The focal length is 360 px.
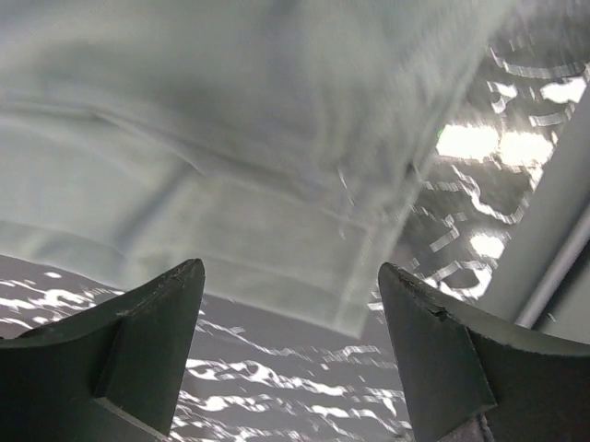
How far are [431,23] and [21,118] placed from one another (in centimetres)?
21.0

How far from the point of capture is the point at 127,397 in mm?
84

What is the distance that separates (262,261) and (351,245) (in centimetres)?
5.7

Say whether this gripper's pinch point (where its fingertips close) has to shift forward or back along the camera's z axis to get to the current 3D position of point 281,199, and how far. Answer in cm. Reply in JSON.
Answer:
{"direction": "forward", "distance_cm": 4.5}

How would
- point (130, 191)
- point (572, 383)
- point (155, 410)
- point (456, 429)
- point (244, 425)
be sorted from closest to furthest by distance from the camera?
point (572, 383), point (456, 429), point (155, 410), point (130, 191), point (244, 425)

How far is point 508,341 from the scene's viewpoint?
0.233 ft

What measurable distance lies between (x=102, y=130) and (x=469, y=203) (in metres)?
0.193

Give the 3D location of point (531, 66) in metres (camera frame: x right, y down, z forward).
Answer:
(0.092, -0.062, 0.140)

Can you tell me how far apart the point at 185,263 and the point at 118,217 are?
0.113 m

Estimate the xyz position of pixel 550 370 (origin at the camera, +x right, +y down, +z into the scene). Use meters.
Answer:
(0.036, 0.021, 0.050)

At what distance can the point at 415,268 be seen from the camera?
206 millimetres

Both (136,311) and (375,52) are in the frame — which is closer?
(136,311)

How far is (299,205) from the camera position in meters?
0.195

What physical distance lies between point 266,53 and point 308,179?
0.203 ft

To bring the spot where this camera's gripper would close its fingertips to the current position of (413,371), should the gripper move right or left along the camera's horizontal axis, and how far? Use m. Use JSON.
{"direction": "right", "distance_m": 0.037}

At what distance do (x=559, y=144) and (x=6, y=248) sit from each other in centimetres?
34.4

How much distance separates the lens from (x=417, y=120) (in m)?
0.159

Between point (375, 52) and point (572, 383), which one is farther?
point (375, 52)

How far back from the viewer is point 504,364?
0.199 feet

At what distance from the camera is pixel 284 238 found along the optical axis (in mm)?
209

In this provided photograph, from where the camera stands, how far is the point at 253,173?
0.618 feet

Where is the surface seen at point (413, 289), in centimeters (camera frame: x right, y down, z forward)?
(3.6, 2.0, 11.0)

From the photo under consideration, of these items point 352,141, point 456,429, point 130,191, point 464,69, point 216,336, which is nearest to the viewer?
point 456,429

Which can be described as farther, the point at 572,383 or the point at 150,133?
the point at 150,133

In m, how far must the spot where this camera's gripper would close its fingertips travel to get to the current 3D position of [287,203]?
0.055

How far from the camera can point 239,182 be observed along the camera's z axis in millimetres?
193

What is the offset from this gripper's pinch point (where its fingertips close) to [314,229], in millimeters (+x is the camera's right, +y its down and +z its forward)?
(12, -16, 53)
